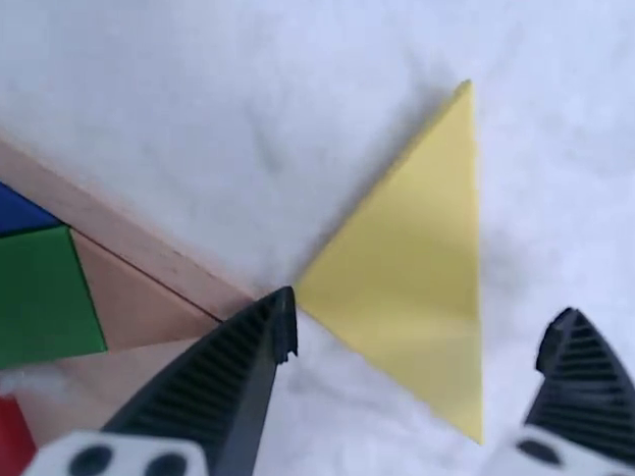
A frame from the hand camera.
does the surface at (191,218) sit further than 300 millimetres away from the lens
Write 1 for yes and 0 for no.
0

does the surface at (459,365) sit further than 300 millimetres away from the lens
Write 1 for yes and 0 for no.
0

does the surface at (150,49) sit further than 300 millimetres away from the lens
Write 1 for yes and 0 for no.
0

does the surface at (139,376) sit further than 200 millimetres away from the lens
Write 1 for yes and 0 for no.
0

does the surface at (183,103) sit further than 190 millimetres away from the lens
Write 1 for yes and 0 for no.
0

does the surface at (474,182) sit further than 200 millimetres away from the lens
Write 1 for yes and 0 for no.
0

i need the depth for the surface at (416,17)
About 114 millimetres

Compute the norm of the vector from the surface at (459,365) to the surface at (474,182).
About 53 millimetres

